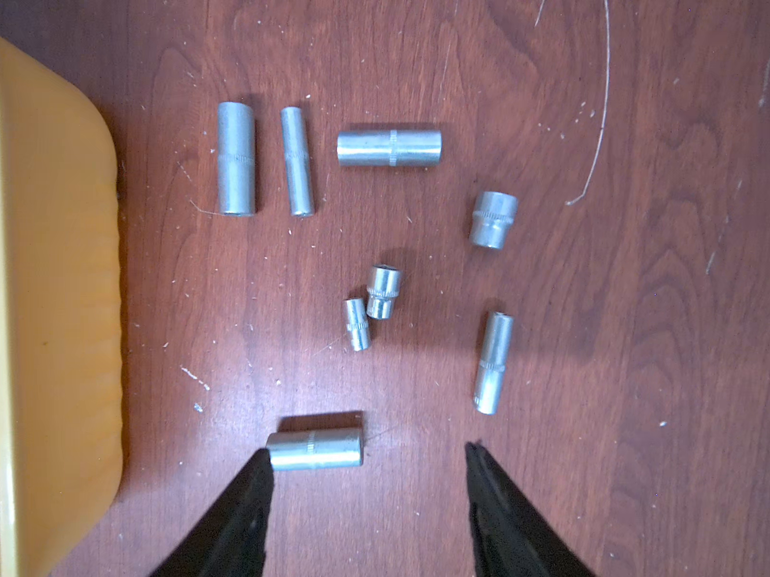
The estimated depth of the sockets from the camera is 15 centimetres.
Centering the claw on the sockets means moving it 0 centimetres to the right and 7 centimetres up.
